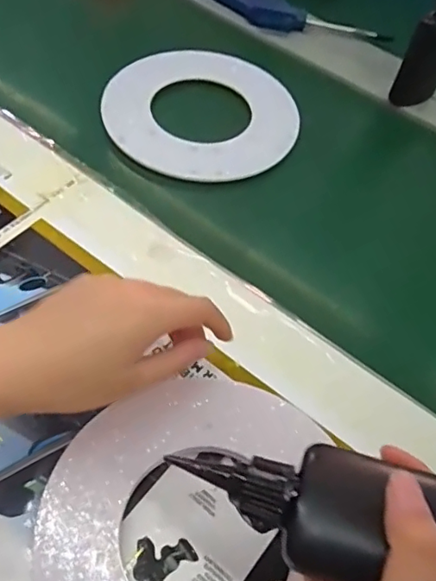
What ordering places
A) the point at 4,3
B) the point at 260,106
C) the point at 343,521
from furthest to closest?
1. the point at 4,3
2. the point at 260,106
3. the point at 343,521

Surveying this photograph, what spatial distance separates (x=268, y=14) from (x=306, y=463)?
1.835ft

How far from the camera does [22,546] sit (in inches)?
11.98

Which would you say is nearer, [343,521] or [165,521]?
[343,521]

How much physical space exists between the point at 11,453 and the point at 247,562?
6.42 inches

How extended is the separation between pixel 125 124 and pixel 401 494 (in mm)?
436

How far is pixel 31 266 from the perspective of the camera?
425mm

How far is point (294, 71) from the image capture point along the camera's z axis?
64.3cm

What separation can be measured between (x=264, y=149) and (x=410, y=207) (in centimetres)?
19.4

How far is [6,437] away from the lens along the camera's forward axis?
1.135 ft

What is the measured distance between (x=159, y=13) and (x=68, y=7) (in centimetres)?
12.6

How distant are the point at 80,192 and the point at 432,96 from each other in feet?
1.321

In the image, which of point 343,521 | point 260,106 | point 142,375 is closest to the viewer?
point 343,521

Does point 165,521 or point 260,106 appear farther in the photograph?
point 260,106

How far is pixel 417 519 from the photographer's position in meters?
0.199

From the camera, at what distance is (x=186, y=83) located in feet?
1.915

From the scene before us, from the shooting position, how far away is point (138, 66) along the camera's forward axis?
589 mm

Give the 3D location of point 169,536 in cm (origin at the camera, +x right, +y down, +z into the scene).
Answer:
(-3.0, 15.1, 32.4)

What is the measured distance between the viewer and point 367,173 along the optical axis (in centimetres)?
61.8

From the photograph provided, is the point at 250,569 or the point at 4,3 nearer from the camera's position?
the point at 250,569

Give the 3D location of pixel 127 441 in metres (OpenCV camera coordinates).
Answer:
(-0.058, 0.095, 0.335)

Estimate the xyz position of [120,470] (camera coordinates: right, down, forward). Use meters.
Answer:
(-0.061, 0.112, 0.327)

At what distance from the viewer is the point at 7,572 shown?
0.972 feet
